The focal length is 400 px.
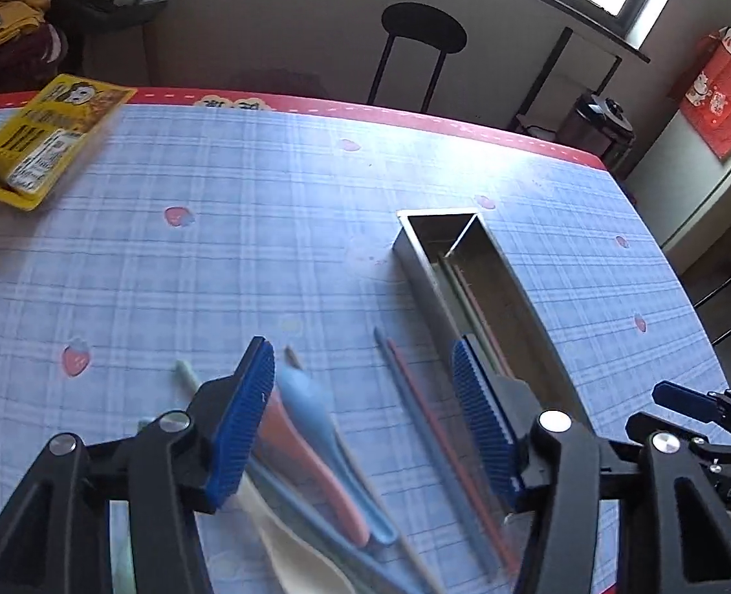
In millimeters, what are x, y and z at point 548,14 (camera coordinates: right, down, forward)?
(657, -971, 1034)

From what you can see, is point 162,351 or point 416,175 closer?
point 162,351

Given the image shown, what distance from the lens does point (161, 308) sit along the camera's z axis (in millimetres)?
280

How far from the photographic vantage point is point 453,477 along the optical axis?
0.909 feet

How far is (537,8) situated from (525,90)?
14.23 inches

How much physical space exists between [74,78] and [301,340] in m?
0.40

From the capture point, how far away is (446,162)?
49.4cm

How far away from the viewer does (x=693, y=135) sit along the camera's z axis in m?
1.25

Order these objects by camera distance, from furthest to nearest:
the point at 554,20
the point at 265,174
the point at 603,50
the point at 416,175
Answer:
the point at 603,50 > the point at 554,20 > the point at 416,175 > the point at 265,174

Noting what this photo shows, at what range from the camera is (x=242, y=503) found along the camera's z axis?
0.21m

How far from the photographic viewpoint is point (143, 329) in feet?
0.87

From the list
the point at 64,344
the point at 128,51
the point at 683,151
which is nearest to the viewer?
the point at 64,344

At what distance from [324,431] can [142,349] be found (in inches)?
5.64

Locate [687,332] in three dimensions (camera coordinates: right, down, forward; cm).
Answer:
(49.7, 7.3, 46.9)

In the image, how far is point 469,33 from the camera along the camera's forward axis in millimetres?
1085

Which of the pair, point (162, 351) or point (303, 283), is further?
point (303, 283)

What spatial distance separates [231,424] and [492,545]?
26.7 cm

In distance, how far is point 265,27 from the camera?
0.94 m

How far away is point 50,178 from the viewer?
253 millimetres

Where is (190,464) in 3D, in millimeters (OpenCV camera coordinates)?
(-34, 34, 68)

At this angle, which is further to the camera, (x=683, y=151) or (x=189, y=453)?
(x=683, y=151)

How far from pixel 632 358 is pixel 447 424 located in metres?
0.28

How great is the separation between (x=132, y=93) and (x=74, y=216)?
0.16 meters
